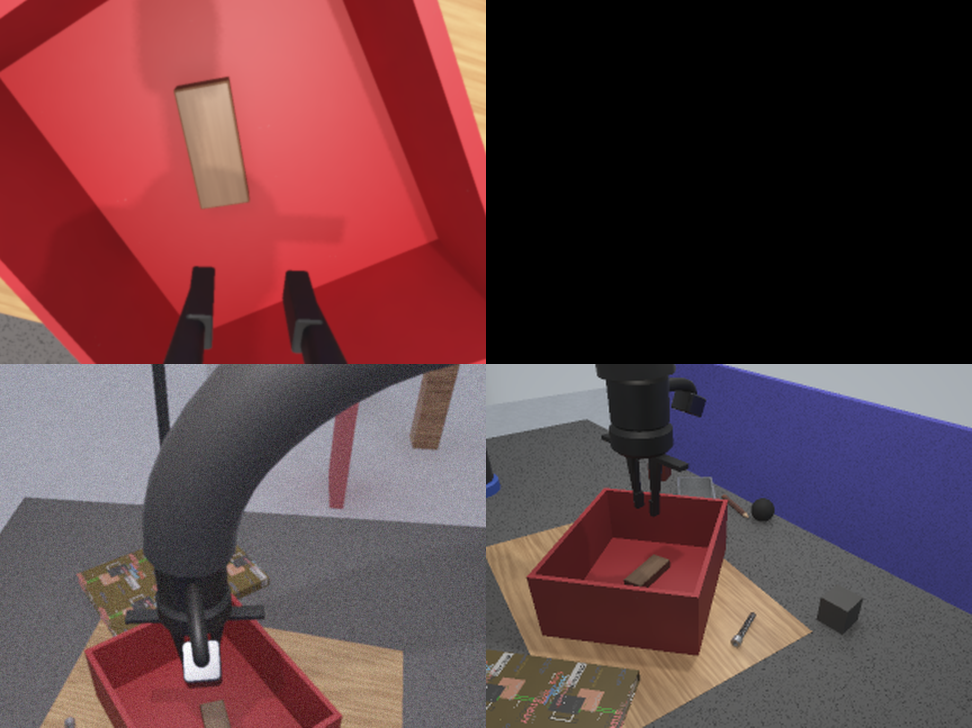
What distance separates the block at pixel (213, 142) from the camera?
20.2 cm.
What's the as-the-crow-flies distance from the block at pixel (213, 142) to the bin at pixel (114, 194)?
7.2 cm.
What's the camera's distance to the bin at pixel (114, 194)?
22.9 cm.
Can you tell how far the spot at (391, 286) is from the camera?
23.1 cm.
